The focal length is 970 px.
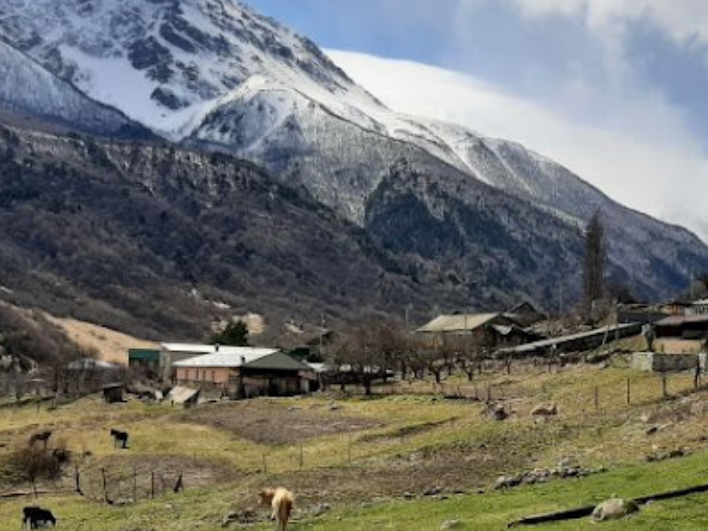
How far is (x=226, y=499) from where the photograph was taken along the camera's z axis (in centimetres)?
4862

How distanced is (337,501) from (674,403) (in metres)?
22.3

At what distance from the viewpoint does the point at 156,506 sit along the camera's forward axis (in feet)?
163

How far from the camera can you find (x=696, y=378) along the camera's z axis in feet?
210

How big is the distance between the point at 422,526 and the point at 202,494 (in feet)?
72.4

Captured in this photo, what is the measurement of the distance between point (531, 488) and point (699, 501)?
10.6m

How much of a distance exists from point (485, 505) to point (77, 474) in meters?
34.7

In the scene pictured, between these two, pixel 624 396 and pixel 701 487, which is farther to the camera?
pixel 624 396

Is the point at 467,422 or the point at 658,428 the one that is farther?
the point at 467,422

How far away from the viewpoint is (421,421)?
252ft

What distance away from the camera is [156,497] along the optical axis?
54.6 meters

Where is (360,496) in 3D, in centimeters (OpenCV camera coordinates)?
(30, 1078, 4476)

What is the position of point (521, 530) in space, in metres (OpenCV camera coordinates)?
(5.23, 8.30, 29.72)

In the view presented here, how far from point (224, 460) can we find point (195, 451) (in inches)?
261

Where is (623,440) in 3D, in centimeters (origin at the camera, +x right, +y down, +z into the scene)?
(1354, 884, 4778)

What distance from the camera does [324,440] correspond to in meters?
74.4

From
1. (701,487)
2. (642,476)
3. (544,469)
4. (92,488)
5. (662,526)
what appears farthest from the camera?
(92,488)

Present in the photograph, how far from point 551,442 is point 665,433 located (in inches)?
293

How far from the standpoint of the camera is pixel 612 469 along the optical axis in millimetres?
39745

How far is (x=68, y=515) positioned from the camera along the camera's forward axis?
167ft

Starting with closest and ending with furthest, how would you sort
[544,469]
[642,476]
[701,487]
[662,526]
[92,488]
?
[662,526] < [701,487] < [642,476] < [544,469] < [92,488]

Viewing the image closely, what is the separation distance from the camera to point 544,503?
33.9 metres

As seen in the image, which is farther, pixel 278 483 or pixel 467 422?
pixel 467 422
